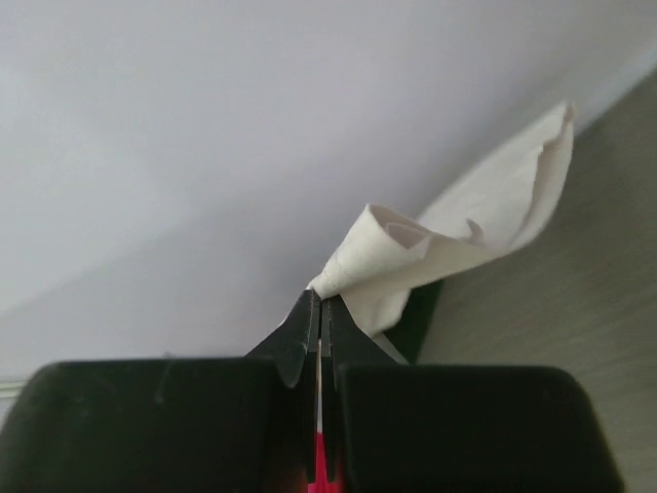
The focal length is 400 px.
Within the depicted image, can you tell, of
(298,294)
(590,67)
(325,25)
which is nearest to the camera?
(325,25)

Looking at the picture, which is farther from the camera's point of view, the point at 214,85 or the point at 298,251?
the point at 298,251

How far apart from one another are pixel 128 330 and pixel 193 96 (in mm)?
556

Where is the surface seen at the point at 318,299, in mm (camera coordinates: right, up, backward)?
(-4, -17, -126)

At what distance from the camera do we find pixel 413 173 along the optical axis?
50.1 cm

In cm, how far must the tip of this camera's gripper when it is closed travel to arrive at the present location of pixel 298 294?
62.0

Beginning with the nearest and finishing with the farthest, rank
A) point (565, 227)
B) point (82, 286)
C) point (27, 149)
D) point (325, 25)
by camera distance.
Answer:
point (325, 25)
point (27, 149)
point (565, 227)
point (82, 286)

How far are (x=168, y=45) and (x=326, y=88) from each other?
0.134 m

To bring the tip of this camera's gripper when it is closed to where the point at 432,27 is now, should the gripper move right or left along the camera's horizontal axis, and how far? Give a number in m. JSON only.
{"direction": "right", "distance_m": 0.087}

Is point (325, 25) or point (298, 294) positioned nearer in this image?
point (325, 25)

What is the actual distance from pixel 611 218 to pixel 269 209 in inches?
14.85

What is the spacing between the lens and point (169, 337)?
2.684 ft

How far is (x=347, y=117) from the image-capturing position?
0.397m

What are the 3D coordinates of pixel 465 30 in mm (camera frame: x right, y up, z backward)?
(115, 182, -337)

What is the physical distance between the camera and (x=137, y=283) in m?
0.598

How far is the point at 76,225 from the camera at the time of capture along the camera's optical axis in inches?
17.75

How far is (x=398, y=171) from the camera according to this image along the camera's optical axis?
49.2 cm

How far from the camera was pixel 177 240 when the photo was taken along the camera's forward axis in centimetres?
52.1

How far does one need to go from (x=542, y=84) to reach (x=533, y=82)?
0.014 m

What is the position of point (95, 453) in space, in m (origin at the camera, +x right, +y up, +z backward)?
(-0.018, -0.016, -0.030)

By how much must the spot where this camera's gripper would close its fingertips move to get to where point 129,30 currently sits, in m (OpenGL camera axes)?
(-0.138, 0.169, -0.130)

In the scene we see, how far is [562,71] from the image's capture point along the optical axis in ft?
1.321

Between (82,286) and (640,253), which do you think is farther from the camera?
(82,286)

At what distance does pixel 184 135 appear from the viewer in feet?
1.218

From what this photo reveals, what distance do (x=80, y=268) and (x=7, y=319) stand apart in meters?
0.194

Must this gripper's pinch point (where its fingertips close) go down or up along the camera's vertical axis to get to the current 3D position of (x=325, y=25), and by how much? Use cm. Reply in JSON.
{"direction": "up", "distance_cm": 18.8}

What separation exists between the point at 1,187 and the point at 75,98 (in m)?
0.142
